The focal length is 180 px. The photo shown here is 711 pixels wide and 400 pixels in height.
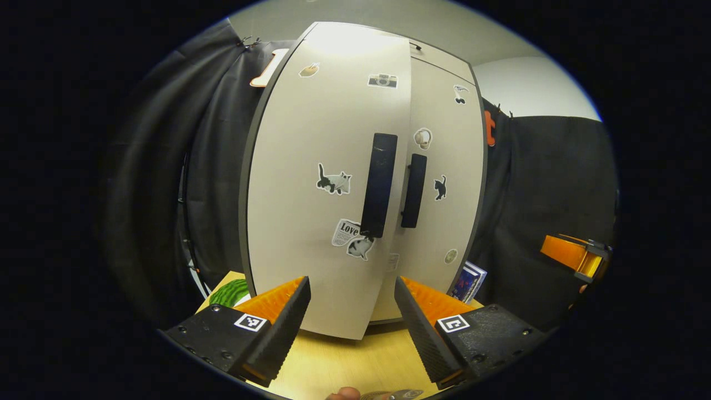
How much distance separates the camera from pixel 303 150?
4.47 inches

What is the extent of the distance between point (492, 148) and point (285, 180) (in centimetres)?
52.2

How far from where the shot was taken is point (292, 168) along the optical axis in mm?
116

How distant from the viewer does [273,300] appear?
0.087 metres

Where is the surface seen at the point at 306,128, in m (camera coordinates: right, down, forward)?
(-0.034, -0.058, 0.111)

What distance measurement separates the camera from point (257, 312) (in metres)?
0.069

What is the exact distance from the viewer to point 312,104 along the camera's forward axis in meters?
0.108

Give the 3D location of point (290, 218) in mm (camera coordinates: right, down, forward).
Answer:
(-47, 13, 122)

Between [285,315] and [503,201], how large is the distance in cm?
57.8

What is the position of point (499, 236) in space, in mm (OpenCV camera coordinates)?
(414, 111, 376)

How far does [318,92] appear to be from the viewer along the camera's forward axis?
0.106 metres

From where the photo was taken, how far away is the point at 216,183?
15.43 inches

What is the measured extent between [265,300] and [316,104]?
154 mm

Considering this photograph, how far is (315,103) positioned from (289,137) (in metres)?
0.035

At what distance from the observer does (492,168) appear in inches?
15.09

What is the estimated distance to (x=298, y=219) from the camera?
0.399 feet
